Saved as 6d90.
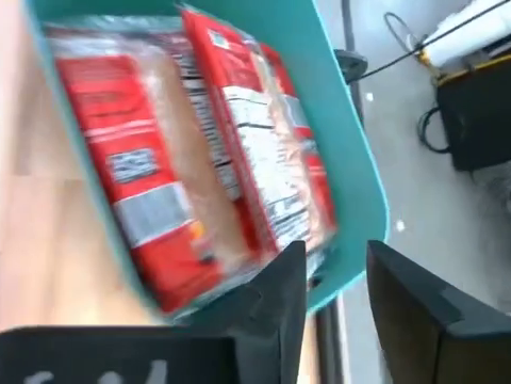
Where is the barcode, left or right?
Left
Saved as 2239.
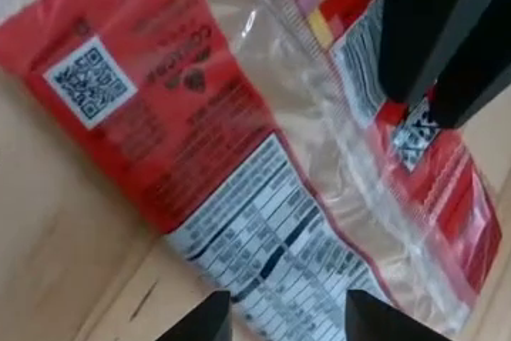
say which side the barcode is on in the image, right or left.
Right
